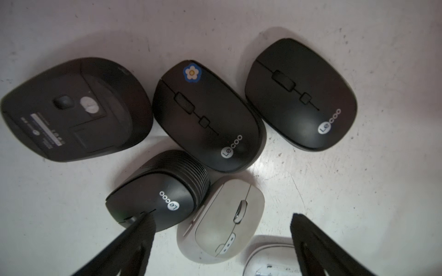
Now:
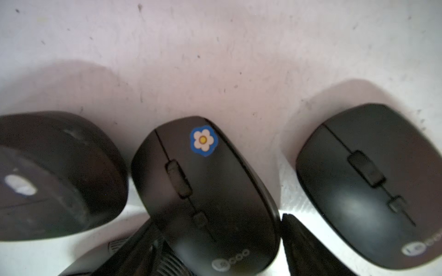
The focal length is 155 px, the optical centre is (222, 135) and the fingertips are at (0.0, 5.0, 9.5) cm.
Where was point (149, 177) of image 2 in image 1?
[164, 110]
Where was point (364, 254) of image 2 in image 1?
[298, 143]
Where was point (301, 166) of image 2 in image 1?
[248, 92]
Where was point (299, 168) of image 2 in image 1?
[246, 93]
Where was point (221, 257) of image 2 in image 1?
[225, 145]
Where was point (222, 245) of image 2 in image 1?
[224, 136]
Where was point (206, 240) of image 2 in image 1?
[212, 135]
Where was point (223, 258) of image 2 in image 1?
[227, 146]
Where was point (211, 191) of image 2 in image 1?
[206, 103]
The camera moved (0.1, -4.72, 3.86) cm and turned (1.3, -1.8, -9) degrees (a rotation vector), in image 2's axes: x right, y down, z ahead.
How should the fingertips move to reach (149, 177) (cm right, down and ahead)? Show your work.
In image 1: (164, 110)
Lens distortion: small
Without the rotation = (164, 110) rotated by (-1.3, 1.8, 9) degrees = (174, 106)
Shift in y = 106 - 177 = -71 px
Pixels from centre = 106 - 135 = -29 px
Depth = (focal length * move down - pixels from centre * move ahead) / shift = (155 * (-4.72) - (-29) * 3.86) / (-71) = (-731.6 - (-111.94)) / (-71) = -619.66 / (-71) = 8.7 cm
Right of the camera ≈ -4.1 cm
Down from the camera ≈ 2.2 cm
Offset = (right, down, depth) - fingertips = (-4.1, 2.2, 8.7) - (0.0, 5.0, 9.5) = (-4.1, -2.8, -0.8) cm
Would closing now pinch that exact spot? no
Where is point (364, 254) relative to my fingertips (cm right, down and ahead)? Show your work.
In image 1: (298, 143)
Lens distortion: small
Without the rotation = (298, 143) rotated by (-1.3, 1.8, 9) degrees = (302, 159)
Shift in y = 159 - 254 = -95 px
Pixels from centre = 159 - 135 = 24 px
Depth = (focal length * move down - pixels from centre * move ahead) / shift = (155 * (-4.72) - 24 * 3.86) / (-95) = (-731.6 - 92.64) / (-95) = -824.24 / (-95) = 8.7 cm
Right of the camera ≈ 8.0 cm
Down from the camera ≈ 6.3 cm
Offset = (right, down, depth) - fingertips = (8.0, 6.3, 8.7) - (0.0, 5.0, 9.5) = (8.0, 1.3, -0.8) cm
Would closing now pinch that exact spot? no
